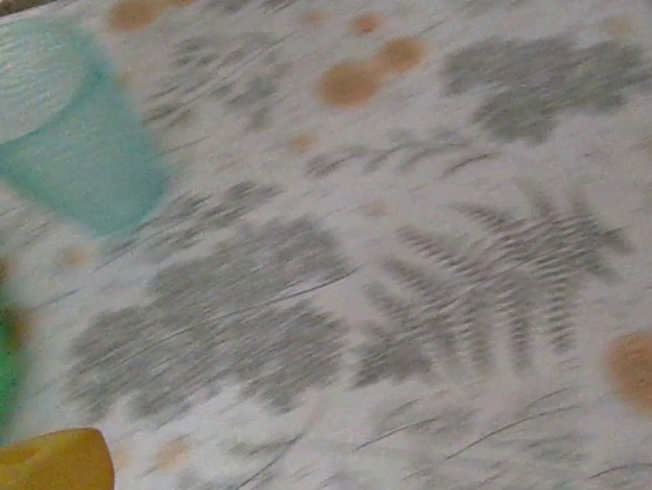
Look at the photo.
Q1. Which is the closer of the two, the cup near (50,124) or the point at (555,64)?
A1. The cup near (50,124)

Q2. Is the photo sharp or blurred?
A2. Blurred

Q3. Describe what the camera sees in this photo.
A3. The view is a blurry look at a pale surface printed with grey leaves and orange dots. A teal, see-through cup is at the upper left. Part of a yellow object shows at the lower left corner, with a bit of something green at the left edge above it.

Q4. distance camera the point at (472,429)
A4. 24.6 centimeters

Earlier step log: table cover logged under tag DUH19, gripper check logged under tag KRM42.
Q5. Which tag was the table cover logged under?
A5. DUH19

